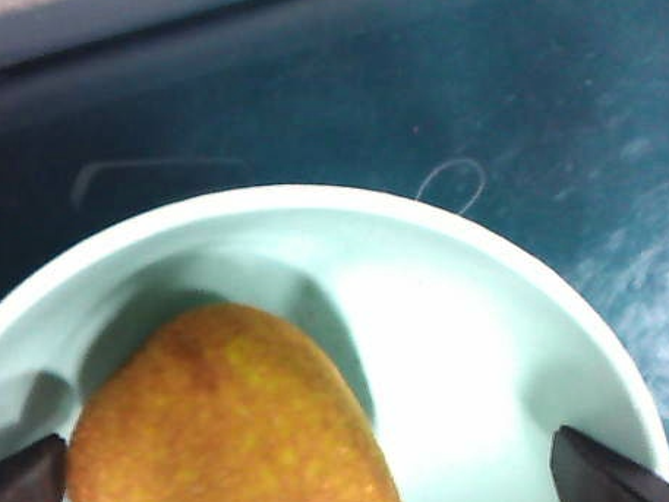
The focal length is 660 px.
<question>The brownish fruit at (234, 496): left or right of the hand?</question>
<answer>Left.</answer>
